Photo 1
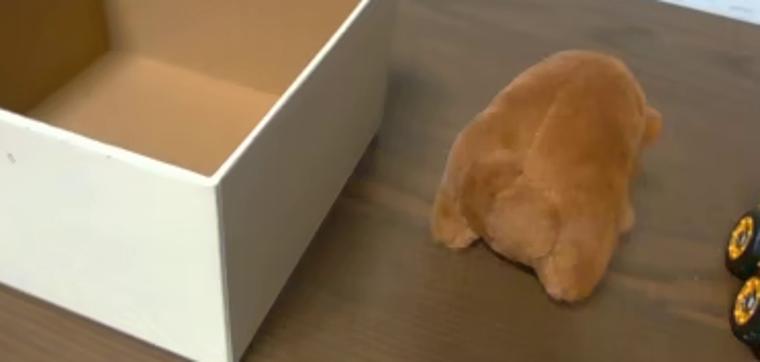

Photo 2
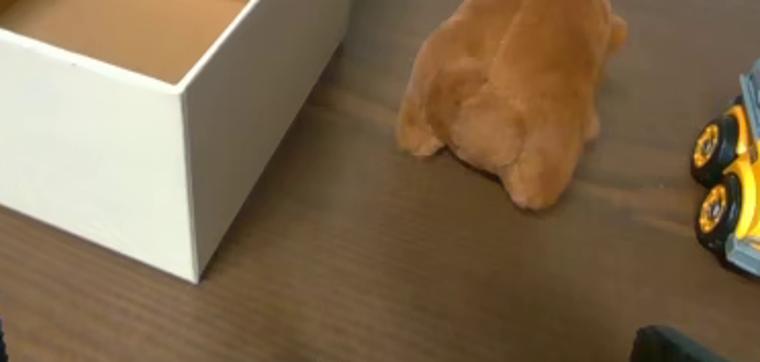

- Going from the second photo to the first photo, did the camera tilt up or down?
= up
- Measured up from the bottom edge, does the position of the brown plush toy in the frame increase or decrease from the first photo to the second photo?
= increase
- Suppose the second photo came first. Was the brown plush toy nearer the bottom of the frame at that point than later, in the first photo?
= no
